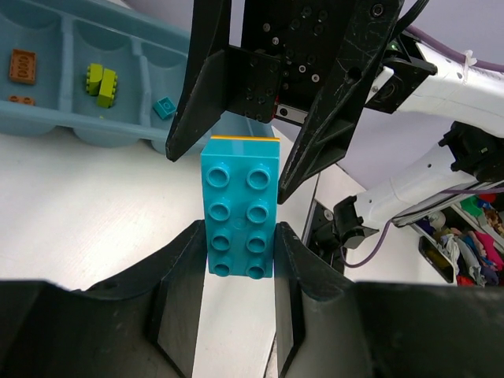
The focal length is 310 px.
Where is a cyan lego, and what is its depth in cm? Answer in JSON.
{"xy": [240, 167], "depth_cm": 11.9}
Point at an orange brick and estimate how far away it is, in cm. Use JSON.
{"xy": [24, 61], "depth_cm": 48.7}
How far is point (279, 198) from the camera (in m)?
0.171
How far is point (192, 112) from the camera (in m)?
0.184
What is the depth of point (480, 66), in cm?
32.0
